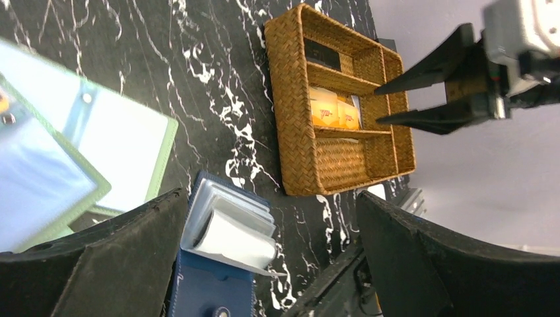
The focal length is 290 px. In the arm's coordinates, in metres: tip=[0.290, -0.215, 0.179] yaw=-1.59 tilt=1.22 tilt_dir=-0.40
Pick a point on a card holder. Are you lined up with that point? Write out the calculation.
Card holder: pixel (53, 185)
Going straight down, the gripper lands at: (145, 203)
Offset right in the picture ~ -0.073 m
Offset up in the picture ~ 0.011 m
Picture right, in the arm's axes = (cos(yaw), sin(yaw)) = (cos(-1.59), sin(-1.59)) = (-0.019, -1.000)
Picture up, in the arm's axes = (-sin(yaw), cos(yaw)) = (1.000, -0.019)
Move = offset right * picture right + offset up * picture up = -0.073 * (-0.019, -1.000) + 0.011 * (1.000, -0.019) = (0.012, 0.073) m
Goal = tip + move = (0.290, -0.215) + (0.012, 0.073) = (0.302, -0.142) m
Distance to move = sqrt(0.012**2 + 0.073**2) = 0.074 m
Lined up (within 0.02 m)? 0.074 >= 0.02, so no
